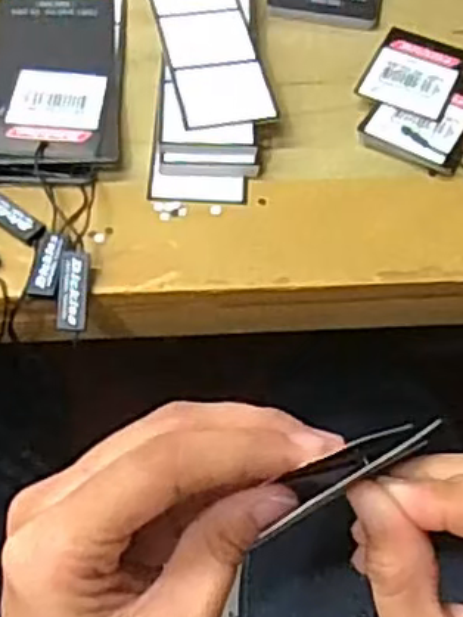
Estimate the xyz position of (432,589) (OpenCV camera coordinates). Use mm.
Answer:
(51, 71, 214)

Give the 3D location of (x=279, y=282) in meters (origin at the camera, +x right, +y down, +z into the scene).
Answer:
(0.017, -0.009, 0.316)

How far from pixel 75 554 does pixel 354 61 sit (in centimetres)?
26.0

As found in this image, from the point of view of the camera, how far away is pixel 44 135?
34.1 centimetres

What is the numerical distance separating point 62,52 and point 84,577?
0.244 m

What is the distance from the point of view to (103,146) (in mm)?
339

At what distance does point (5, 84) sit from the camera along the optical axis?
35.8 cm

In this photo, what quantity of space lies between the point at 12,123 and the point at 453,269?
175 mm

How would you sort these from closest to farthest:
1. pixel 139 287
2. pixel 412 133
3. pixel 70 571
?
pixel 70 571 < pixel 139 287 < pixel 412 133

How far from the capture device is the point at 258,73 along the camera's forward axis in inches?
14.05

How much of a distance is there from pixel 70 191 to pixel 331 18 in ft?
0.494

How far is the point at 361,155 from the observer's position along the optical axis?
1.151 feet

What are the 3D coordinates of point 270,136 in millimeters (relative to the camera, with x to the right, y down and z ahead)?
(16, -69, 356)

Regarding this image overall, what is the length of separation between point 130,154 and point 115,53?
59mm

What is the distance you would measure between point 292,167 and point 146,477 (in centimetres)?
18.0

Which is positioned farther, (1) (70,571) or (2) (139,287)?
(2) (139,287)

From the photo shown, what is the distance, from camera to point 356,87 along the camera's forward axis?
0.365m

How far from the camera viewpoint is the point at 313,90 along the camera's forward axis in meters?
0.370

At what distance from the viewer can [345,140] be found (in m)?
0.355

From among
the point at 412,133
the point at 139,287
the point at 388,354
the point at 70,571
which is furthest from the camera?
the point at 388,354

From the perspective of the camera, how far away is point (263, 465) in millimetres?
205

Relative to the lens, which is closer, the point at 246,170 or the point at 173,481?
the point at 173,481

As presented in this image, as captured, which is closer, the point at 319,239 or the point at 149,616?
the point at 149,616
